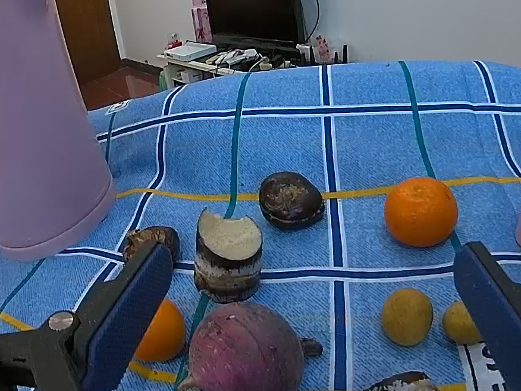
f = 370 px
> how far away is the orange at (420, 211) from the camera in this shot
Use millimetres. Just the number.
226
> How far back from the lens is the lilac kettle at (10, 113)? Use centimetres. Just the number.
20.5
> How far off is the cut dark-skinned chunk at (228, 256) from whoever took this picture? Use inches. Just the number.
8.1
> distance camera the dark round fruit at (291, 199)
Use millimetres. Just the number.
272
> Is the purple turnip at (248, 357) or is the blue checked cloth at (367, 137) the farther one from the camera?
blue checked cloth
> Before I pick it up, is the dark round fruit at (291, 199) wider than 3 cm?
Yep.
